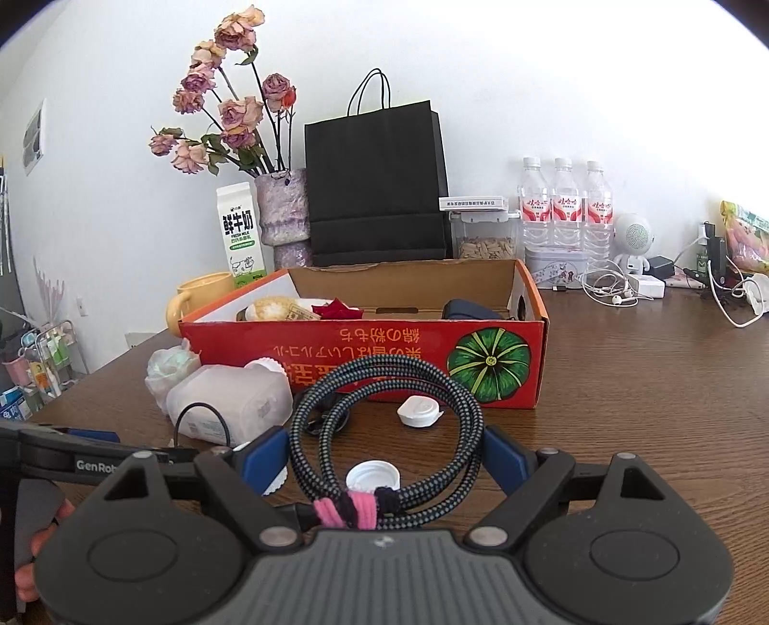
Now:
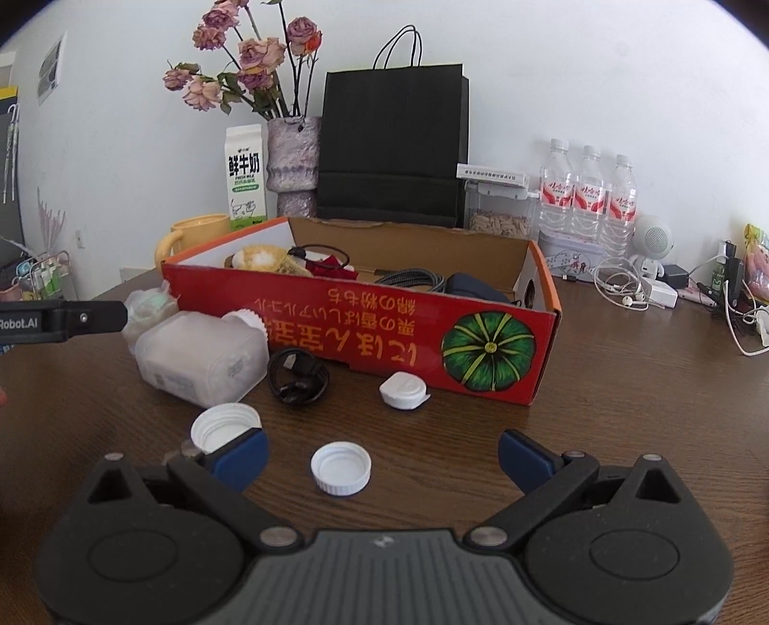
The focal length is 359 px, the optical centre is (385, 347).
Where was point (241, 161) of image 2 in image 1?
[234, 220]
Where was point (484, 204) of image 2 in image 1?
[469, 231]
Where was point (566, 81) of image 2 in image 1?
[529, 99]
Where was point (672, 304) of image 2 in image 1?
[660, 294]
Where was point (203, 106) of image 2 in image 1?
[191, 169]
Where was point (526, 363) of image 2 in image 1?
[524, 370]
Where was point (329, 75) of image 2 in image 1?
[307, 127]
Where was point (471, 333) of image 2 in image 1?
[472, 351]
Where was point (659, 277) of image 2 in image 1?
[645, 271]
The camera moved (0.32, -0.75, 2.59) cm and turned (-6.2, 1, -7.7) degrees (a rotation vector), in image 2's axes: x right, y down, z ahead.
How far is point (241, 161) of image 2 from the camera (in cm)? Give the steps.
In image 1: (234, 220)
Lens distortion: too large to triangulate
Depth by eye ~ 55.5 cm
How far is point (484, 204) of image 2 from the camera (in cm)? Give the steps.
In image 1: (469, 231)
Lens distortion: too large to triangulate
Depth by eye ~ 51.8 cm
